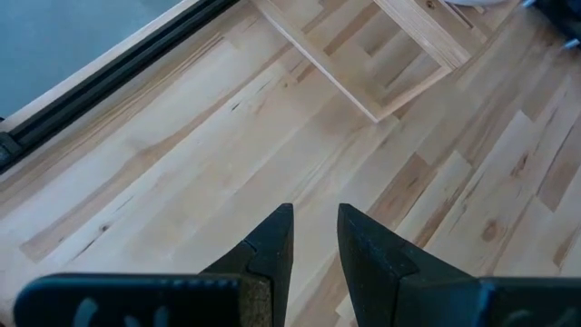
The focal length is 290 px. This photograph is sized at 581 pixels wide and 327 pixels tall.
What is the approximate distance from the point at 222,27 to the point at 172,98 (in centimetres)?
11.8

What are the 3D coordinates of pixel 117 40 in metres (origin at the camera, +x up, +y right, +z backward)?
(0.160, -0.223, -0.371)

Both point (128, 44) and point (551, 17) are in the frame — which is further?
point (551, 17)

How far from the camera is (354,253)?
0.086 meters

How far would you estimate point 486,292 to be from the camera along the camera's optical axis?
38 millimetres

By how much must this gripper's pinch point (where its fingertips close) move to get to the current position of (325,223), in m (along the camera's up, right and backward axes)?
(-0.052, 0.030, -0.251)

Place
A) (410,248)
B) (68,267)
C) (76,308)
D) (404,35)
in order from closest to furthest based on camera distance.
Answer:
(76,308)
(410,248)
(68,267)
(404,35)

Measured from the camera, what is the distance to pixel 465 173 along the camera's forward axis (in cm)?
41.9

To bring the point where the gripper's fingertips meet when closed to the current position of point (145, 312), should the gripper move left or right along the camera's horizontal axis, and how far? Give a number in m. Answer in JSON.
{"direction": "left", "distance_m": 0.028}

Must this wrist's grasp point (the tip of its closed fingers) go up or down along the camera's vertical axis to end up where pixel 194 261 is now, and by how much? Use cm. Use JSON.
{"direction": "down", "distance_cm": 8.5}

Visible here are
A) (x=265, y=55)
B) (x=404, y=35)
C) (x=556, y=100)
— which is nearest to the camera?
(x=265, y=55)

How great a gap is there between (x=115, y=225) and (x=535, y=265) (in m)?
0.545

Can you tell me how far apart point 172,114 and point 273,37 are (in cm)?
17.1

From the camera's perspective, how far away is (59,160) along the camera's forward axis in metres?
0.313

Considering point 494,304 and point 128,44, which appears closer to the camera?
point 494,304

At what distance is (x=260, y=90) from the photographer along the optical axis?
0.380 metres

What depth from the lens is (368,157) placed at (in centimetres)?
39.2

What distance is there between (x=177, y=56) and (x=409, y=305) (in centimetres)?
38.7

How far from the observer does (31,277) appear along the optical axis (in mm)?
287

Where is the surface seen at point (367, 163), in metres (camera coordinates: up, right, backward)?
(0.004, 0.099, -0.390)

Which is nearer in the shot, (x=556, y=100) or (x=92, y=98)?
(x=92, y=98)

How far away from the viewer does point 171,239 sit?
32.1 centimetres

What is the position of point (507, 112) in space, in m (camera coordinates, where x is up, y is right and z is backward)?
(0.086, 0.341, -0.461)

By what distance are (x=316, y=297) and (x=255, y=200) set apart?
0.436 feet

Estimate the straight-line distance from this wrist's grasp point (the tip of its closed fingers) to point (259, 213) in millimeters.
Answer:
245

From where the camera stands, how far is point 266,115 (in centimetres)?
37.4

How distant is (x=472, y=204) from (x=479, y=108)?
0.503ft
